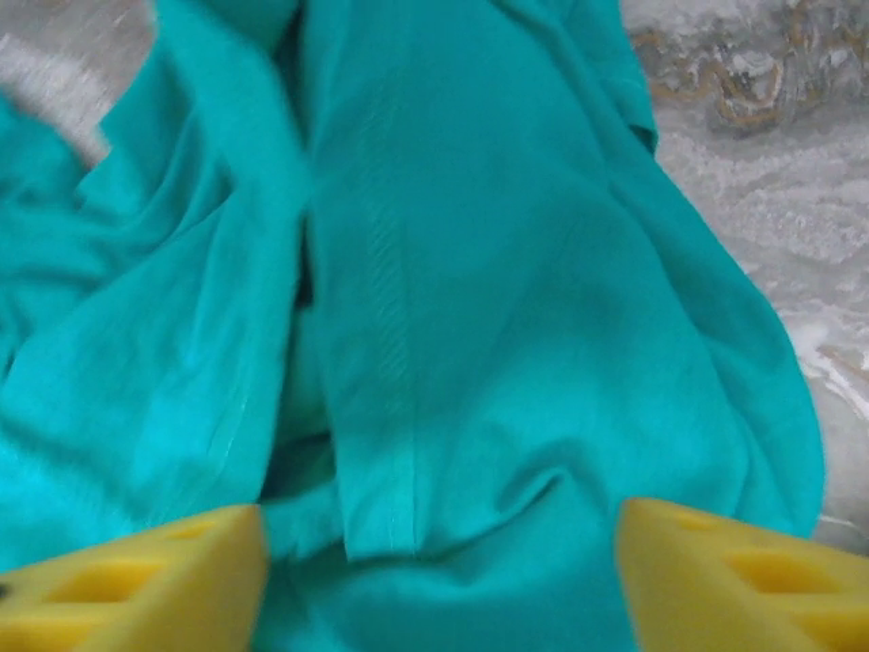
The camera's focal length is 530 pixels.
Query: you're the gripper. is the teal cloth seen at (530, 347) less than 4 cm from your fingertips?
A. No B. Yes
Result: A.
